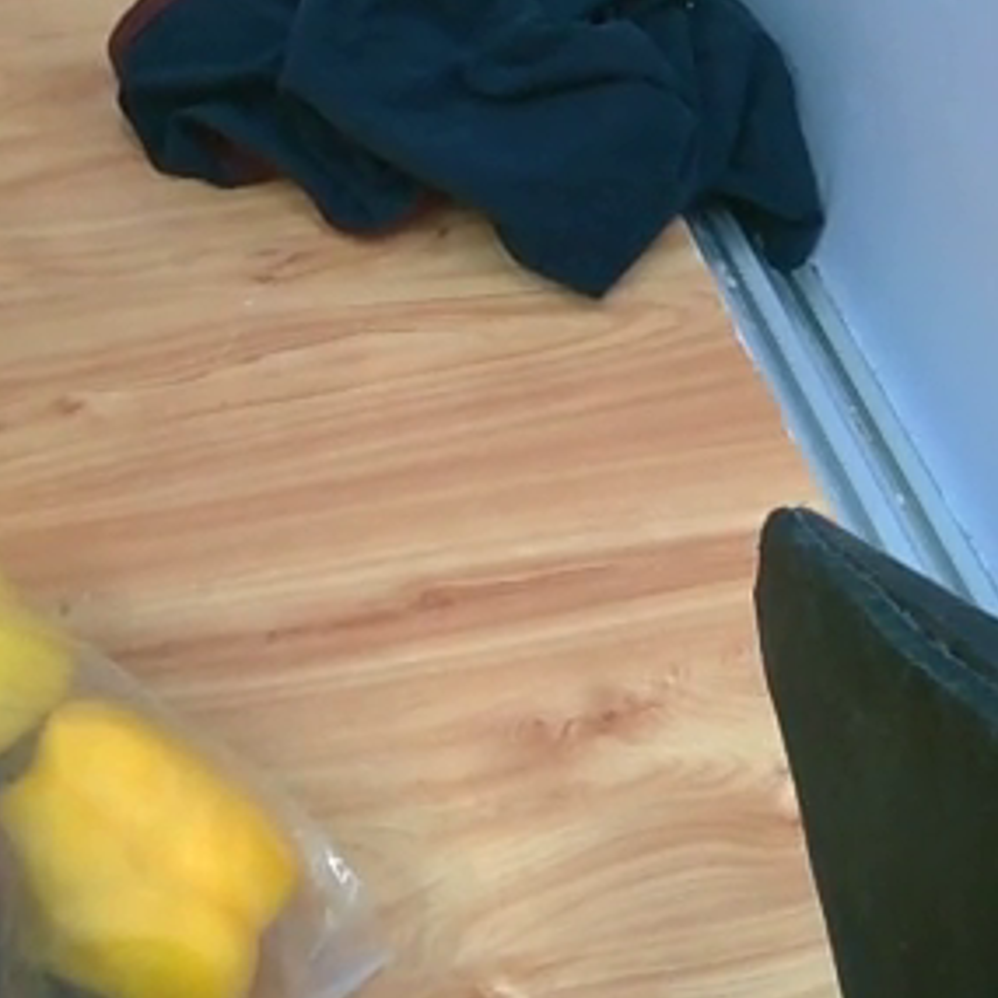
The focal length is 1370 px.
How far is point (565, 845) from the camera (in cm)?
41.0
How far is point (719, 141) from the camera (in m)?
0.572
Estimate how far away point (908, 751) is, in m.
0.107
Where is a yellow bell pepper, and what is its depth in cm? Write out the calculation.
Pixel: (162, 873)
Opposite edges: (9, 786), (258, 949)
Apparent size = sqrt((258 - 9)^2 + (949 - 786)^2) = 298 px
Actual size: about 7.6 cm
Distance = focal length * actual size / apparent size = 1370 * 7.6 / 298 = 34.9 cm
